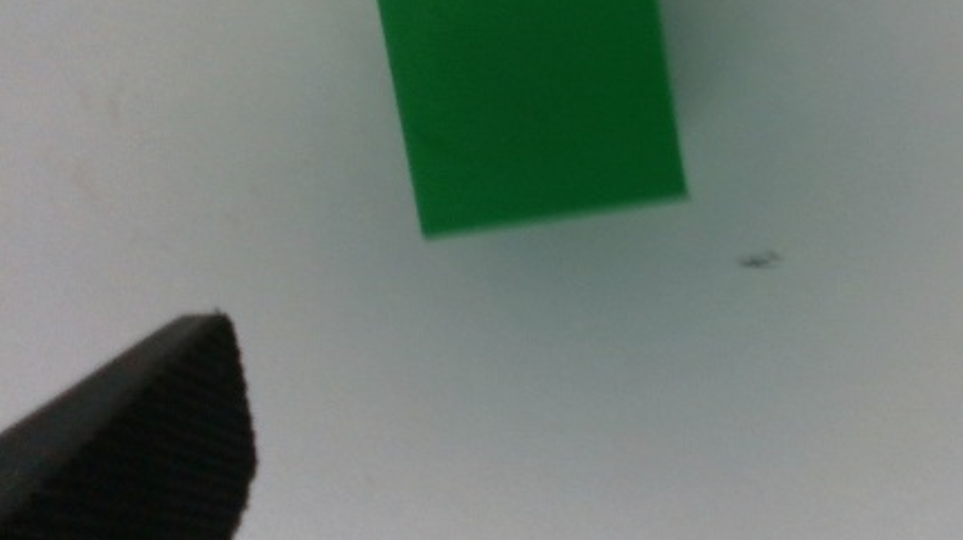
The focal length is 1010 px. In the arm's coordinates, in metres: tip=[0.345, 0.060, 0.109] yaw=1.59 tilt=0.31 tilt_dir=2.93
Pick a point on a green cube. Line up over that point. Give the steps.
Green cube: pixel (522, 25)
Where the gripper would land: (599, 263)
Gap right in the picture ≈ -0.017 m
Gap up in the picture ≈ 0.050 m
Picture right, in the arm's axes = (cos(yaw), sin(yaw)) = (cos(1.59), sin(1.59)) = (-0.019, 1.000)
Picture up, in the arm's axes = (-sin(yaw), cos(yaw)) = (-1.000, -0.019)
Move = gap right · picture right + gap up · picture up = -0.017 · (-0.019, 1.000) + 0.050 · (-1.000, -0.019) = (-0.050, -0.018) m
Target = tip + move = (0.345, 0.060) + (-0.050, -0.018) = (0.295, 0.042) m
Distance to move = √((-0.050)² + (-0.018)²) = 0.053 m
Lined up before moving (within 0.02 m)? 0.053 ≥ 0.02, so no
